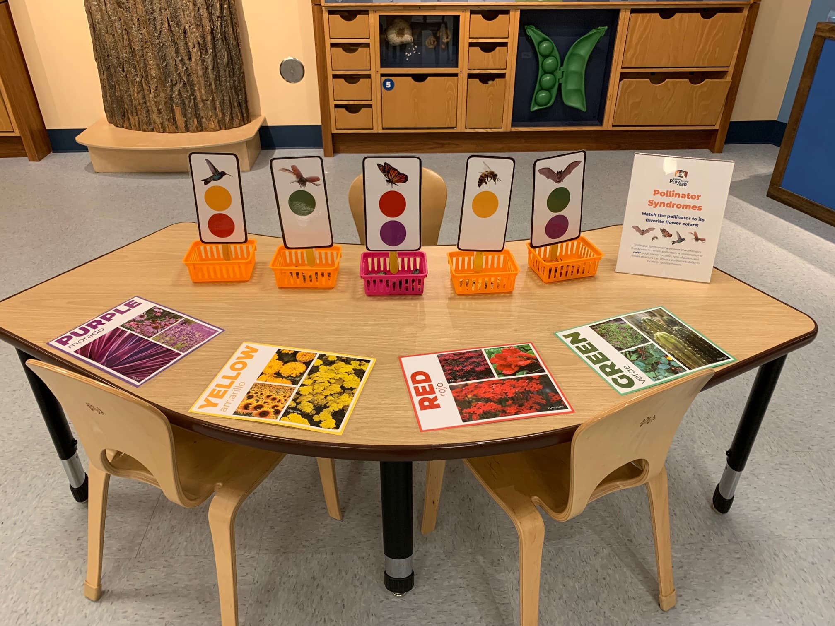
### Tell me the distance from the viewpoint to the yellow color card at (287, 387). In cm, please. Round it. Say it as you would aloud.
one hundred fifty-five centimetres

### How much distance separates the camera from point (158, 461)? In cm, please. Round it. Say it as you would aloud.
one hundred fifty-two centimetres

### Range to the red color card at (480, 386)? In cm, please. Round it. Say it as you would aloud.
one hundred fifty-five centimetres

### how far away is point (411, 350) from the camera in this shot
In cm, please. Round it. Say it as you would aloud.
one hundred sixty-four centimetres

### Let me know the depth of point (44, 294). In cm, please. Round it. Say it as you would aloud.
one hundred eighty-two centimetres

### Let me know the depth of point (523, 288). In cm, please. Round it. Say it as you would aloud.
one hundred eighty-five centimetres

